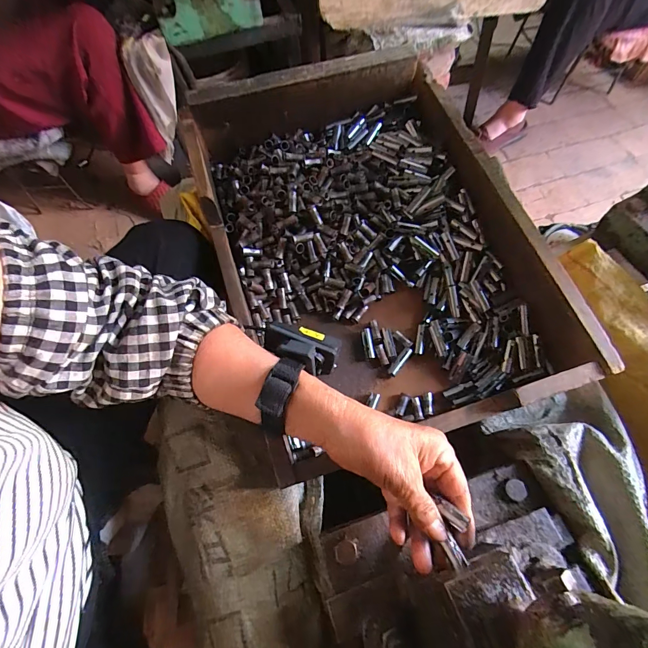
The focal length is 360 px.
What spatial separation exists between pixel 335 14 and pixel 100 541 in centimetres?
104.9

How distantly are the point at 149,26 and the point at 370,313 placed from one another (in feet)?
2.594

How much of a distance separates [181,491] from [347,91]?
20.71 inches

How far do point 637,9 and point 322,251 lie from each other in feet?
4.243

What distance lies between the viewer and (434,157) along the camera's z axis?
0.460 m

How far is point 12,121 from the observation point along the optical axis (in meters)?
0.791

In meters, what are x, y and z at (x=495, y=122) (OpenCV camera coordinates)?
(0.537, -0.632, 1.131)

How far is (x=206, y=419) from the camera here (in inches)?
15.99

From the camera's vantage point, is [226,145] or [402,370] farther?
[226,145]

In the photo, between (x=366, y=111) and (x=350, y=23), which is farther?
(x=350, y=23)

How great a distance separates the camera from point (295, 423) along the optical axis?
0.300 m

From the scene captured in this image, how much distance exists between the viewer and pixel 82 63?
0.701m

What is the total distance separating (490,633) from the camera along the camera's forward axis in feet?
0.733

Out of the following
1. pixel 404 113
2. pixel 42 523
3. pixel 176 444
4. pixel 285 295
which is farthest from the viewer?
pixel 404 113

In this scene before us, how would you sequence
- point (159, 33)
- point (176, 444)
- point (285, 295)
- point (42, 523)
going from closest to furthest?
point (42, 523) < point (176, 444) < point (285, 295) < point (159, 33)

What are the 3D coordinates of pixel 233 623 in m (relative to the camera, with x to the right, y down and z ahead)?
(-0.080, 0.265, 0.320)

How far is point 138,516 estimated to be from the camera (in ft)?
1.717

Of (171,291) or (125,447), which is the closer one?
(171,291)

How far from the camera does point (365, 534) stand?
328 mm

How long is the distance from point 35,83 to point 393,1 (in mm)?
774

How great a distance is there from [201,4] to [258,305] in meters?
0.701

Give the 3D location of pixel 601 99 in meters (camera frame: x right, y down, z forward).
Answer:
(1.007, -0.813, 1.309)

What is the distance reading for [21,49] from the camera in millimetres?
672
